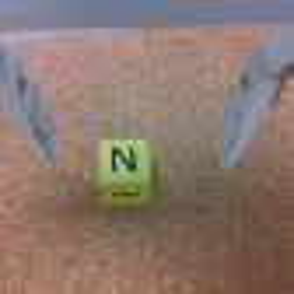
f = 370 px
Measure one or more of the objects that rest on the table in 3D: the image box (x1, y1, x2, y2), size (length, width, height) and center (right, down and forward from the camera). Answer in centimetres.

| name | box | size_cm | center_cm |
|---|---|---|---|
| yellow letter cube | [98, 140, 150, 206] | [3.5, 3.4, 3.7] | [-1.6, 2.0, 26.2] |

